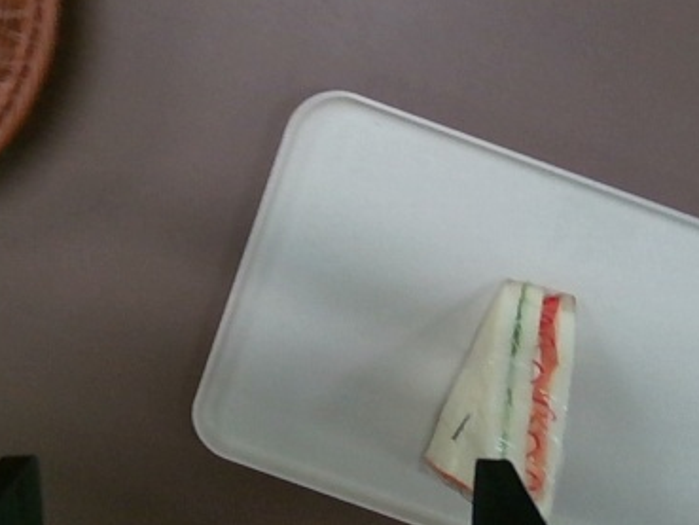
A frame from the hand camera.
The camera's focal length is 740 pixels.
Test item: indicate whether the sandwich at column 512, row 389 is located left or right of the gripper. right
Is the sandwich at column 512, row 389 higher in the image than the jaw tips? yes
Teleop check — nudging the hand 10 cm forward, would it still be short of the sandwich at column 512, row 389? yes
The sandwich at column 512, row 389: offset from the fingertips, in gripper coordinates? right by 13.2 cm / down by 9.0 cm / forward by 27.2 cm
